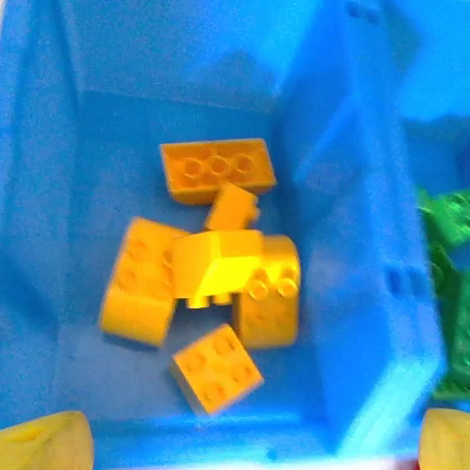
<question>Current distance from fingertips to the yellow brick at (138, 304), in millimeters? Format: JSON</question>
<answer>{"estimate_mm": 131}</answer>
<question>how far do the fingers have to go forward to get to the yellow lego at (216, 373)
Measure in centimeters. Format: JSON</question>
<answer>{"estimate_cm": 9.7}</answer>
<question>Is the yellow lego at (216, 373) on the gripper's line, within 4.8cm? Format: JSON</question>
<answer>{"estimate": false}</answer>
